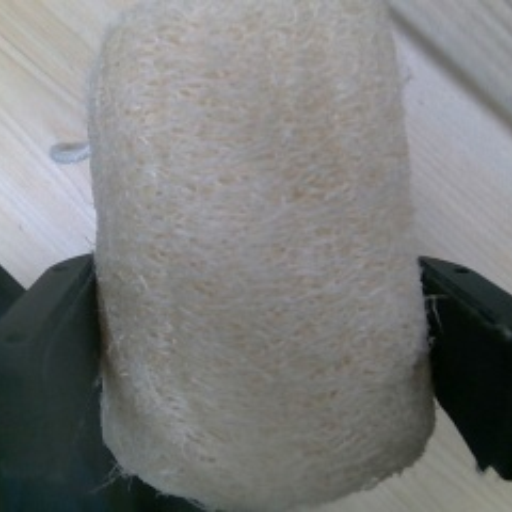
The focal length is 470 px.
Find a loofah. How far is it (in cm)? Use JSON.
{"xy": [252, 214], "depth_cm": 7.0}
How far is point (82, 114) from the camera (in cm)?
19.1
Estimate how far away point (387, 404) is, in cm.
7.5
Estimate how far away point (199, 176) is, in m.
0.070
